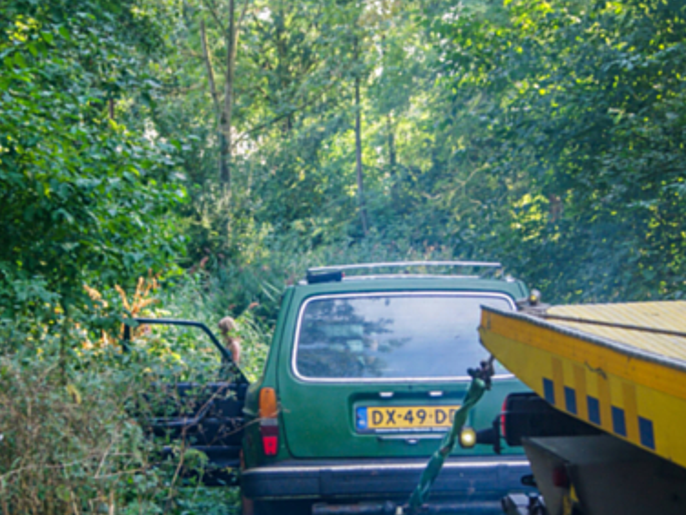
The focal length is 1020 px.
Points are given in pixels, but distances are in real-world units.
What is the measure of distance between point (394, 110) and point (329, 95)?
301 cm

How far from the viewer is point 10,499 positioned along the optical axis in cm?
499

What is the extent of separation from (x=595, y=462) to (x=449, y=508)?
2.66 m

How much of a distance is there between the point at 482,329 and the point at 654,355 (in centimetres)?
208

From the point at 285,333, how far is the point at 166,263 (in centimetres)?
366

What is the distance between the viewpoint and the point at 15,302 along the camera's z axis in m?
8.29

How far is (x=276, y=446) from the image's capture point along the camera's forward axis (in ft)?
19.9

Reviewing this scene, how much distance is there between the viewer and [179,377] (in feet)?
25.7

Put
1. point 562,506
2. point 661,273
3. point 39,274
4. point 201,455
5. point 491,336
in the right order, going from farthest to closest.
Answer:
1. point 661,273
2. point 39,274
3. point 201,455
4. point 491,336
5. point 562,506

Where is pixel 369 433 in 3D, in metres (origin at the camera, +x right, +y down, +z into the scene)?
(0.16, 1.05, 6.07)

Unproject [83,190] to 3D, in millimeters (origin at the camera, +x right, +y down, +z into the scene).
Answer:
(-2191, -560, 8585)

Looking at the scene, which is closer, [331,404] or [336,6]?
[331,404]

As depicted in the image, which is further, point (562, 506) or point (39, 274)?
point (39, 274)

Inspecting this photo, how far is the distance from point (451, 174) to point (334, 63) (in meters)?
6.21

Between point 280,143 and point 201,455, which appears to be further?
point 280,143

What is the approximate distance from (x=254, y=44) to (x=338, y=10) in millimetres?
9150

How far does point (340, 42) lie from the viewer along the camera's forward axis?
33.6 metres

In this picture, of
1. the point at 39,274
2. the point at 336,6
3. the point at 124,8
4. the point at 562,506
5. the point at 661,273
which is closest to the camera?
the point at 562,506

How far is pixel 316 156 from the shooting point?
104 ft

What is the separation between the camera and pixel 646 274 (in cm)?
1129

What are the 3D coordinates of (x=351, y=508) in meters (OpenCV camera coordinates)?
(0.05, 1.45, 5.85)

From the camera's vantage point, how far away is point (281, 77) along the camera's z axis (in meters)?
34.9

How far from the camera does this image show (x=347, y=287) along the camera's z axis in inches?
259
